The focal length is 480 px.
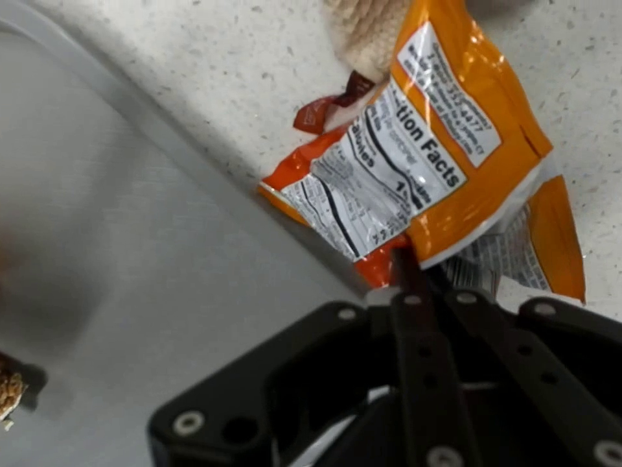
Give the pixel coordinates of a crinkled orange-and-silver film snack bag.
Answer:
(413,168)

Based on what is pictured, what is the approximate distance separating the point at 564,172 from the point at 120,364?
0.865 ft

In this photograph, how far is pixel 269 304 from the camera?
0.825 ft

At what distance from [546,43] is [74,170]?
20.3 centimetres

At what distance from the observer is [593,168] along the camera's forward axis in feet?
0.633

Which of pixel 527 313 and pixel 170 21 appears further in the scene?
pixel 170 21

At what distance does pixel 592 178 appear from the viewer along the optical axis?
0.195m

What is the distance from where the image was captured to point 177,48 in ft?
0.610

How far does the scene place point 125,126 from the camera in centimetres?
20.4

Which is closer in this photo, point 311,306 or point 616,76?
point 616,76

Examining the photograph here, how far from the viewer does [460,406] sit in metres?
0.080

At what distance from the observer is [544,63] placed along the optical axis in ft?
0.568

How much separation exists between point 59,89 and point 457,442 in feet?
0.656

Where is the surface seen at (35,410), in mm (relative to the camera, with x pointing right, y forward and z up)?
(-186, 328, -120)

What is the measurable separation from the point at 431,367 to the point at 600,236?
0.160 metres

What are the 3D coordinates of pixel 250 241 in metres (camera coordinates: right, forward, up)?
(-0.029, 0.229, -0.004)

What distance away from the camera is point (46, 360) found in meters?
0.298

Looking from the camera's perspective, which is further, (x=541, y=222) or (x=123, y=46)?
(x=123, y=46)
